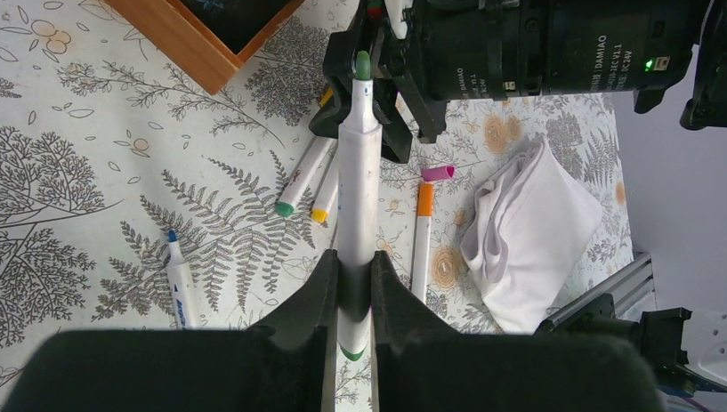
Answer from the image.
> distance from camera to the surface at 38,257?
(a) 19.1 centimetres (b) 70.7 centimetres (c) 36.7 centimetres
a
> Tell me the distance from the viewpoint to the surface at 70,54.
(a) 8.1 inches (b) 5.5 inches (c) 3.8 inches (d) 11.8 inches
a
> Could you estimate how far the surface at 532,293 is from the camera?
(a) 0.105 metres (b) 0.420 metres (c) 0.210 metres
b
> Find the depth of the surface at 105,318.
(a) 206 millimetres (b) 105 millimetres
a
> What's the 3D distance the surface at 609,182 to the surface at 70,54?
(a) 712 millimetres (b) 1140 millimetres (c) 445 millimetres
a
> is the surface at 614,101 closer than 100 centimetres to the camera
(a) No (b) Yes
b
